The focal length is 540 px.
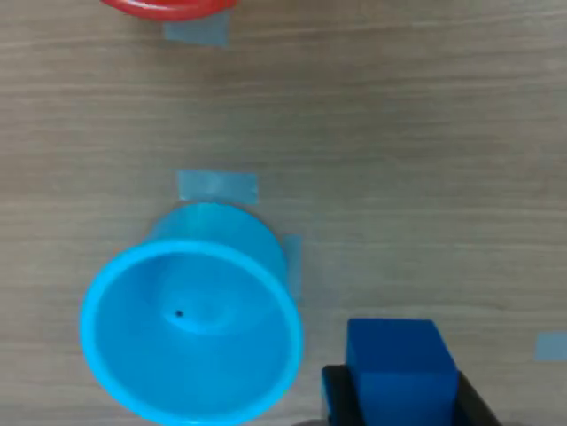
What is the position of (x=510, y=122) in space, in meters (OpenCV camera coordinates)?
(0.117, -0.047, 0.280)

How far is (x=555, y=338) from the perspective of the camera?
32.5cm

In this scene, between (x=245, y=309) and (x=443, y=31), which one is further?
(x=245, y=309)

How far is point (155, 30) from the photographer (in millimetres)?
268

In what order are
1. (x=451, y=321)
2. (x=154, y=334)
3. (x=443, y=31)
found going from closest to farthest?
(x=443, y=31) → (x=154, y=334) → (x=451, y=321)

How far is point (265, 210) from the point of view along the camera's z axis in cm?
30.0

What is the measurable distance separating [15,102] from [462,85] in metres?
0.23

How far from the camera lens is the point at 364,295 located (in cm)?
31.8

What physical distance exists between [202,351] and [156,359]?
0.092 ft

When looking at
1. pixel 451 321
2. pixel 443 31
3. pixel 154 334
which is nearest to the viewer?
pixel 443 31

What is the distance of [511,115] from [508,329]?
127 mm

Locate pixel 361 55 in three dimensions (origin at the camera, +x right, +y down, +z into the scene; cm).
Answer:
(3.9, -7.9, 27.0)

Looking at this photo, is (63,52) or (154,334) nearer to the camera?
(63,52)

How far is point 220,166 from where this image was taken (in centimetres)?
29.2

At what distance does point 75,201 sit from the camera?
30.1cm

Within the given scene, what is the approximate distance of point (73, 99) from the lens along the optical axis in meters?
0.28

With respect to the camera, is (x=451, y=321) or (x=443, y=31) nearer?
(x=443, y=31)

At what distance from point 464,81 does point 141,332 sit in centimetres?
21.2

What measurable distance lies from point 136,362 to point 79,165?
0.11m

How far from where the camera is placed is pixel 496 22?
263mm

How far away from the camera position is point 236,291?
311mm

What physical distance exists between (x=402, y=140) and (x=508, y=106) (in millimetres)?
54

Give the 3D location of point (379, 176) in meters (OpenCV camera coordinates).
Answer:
(0.052, -0.021, 0.291)
